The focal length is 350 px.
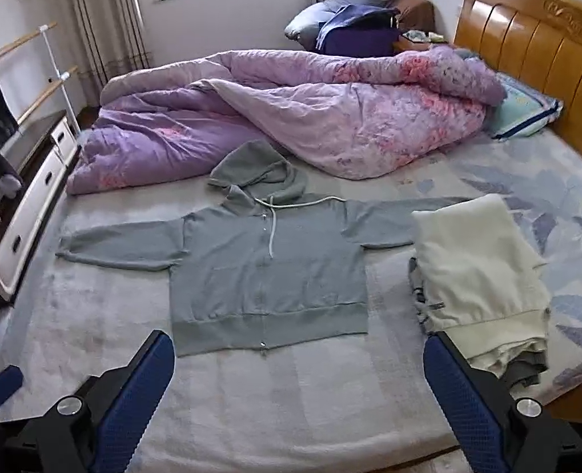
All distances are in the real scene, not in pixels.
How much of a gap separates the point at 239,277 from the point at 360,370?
0.352 m

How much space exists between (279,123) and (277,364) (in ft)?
2.503

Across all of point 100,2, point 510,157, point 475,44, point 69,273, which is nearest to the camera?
point 69,273

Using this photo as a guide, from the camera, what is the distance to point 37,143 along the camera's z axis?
5.988 feet

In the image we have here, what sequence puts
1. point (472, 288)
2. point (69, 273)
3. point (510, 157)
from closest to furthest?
1. point (472, 288)
2. point (69, 273)
3. point (510, 157)

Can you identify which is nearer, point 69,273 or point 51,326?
point 51,326

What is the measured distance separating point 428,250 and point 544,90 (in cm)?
123.5

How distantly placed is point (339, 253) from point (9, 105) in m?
2.643

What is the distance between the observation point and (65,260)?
2.927 ft

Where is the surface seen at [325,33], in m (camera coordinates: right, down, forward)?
(0.234, -1.421, 2.170)

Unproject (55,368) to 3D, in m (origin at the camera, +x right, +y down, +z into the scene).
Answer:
(-0.560, 0.311, 0.657)

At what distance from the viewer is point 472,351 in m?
0.541

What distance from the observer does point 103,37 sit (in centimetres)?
258.8

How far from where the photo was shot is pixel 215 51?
2.989 meters

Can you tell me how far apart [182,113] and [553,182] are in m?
1.412

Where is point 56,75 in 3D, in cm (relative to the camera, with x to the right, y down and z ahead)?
(-188.9, -129.7, 215.4)

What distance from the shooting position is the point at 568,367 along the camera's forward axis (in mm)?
557

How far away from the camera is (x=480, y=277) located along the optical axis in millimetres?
594

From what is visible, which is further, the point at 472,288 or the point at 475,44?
the point at 475,44

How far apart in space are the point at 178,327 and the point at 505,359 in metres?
0.671

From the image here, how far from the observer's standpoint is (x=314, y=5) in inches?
101.94

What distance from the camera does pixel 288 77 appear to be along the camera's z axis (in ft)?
4.527
